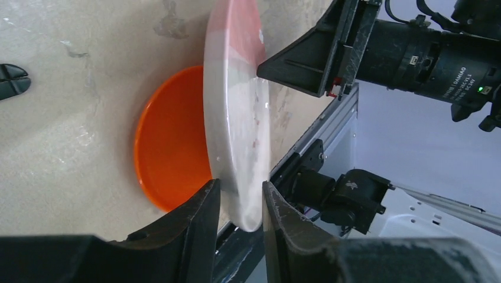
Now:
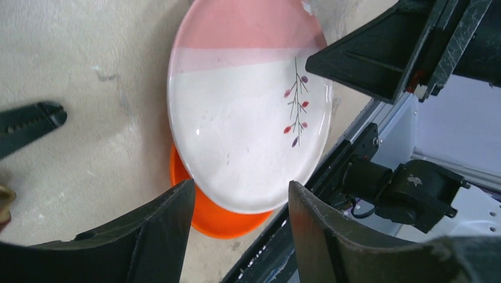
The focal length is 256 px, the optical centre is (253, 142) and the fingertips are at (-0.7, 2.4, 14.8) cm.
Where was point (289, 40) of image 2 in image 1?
[245, 55]
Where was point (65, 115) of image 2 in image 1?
[29, 84]
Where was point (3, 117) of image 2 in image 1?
out of view
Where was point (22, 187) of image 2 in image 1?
out of view
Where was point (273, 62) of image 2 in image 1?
[232, 69]
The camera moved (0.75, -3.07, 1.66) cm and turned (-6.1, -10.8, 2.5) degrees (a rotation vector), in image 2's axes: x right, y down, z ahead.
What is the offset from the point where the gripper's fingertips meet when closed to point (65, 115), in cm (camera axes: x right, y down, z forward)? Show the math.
Match in image 1: (29, 84)
Lens distortion: small
Corrected for the turn = (29, 84) rotated by (6.1, 10.8, -2.5) degrees = (96, 72)
Shift in y = 72 - 115 = -43 px
Pixels from centre = 72 - 142 = -70 px
Depth = (focal length × move down - pixels from centre × move ahead) / shift = (256 × (-3.07) - (-70) × 1.66) / (-43) = (-785.92 - (-116.2)) / (-43) = -669.72 / (-43) = 15.6 cm
Right of the camera ≈ -11.6 cm
Down from the camera ≈ -1.7 cm
From the fingertips = (right, down, depth) - fingertips = (-11.6, -1.7, 15.6) - (-0.7, 2.4, 14.8) = (-10.9, -4.1, 0.8) cm
If I closed now, would that point be between the fingertips? no
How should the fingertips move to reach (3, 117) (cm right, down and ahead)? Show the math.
Match in image 1: out of view, so can't triangulate
Depth by eye ≈ 13.2 cm
Right of the camera ≈ -13.1 cm
Down from the camera ≈ -1.3 cm
From the fingertips = (right, down, depth) - fingertips = (-13.1, -1.3, 13.2) - (-0.7, 2.4, 14.8) = (-12.4, -3.7, -1.6) cm
If I closed now, would that point be between the fingertips? no
